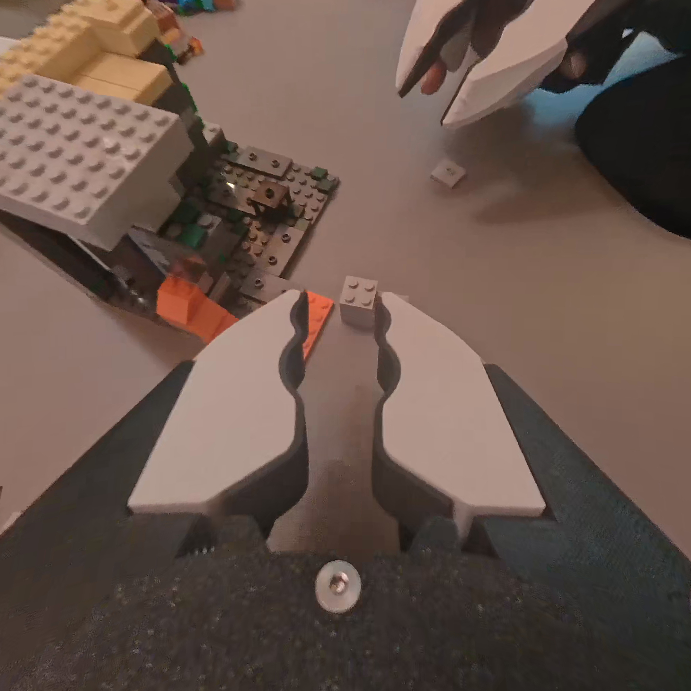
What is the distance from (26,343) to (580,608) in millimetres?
249

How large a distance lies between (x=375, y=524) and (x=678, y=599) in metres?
0.120

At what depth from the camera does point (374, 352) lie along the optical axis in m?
0.191

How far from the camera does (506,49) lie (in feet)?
0.519

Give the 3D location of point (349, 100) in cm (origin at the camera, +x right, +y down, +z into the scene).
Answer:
(0.3, -17.5, 26.0)

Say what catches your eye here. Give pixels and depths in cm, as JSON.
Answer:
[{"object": "desk", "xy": [530, 361], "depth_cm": 18.6}]

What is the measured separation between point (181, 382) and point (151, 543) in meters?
0.036

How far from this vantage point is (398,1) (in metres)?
0.303

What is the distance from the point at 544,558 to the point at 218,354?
0.077m

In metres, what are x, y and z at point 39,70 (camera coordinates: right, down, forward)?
(-0.112, -0.102, 0.134)

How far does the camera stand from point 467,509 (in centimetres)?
6.4

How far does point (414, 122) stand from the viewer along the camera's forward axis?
250 mm

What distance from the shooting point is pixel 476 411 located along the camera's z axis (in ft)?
0.268

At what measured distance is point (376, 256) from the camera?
21.2 cm

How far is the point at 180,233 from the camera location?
0.133 m
